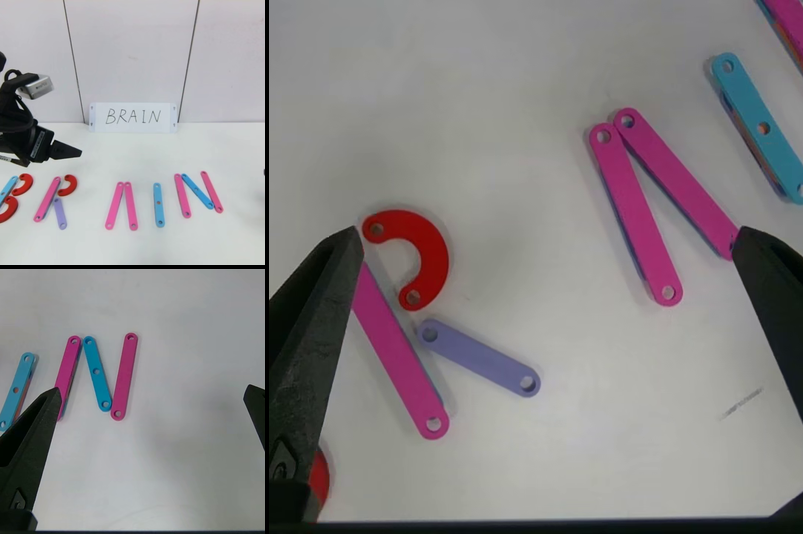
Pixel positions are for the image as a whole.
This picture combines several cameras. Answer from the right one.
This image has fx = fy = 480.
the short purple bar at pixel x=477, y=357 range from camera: 0.310 meters
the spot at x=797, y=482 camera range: 0.332 meters
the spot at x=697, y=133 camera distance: 0.340 meters
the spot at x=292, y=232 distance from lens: 0.307 meters
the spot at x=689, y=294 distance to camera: 0.332 meters
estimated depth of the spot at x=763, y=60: 0.349 meters
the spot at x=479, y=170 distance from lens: 0.322 meters
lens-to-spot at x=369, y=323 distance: 0.298 meters
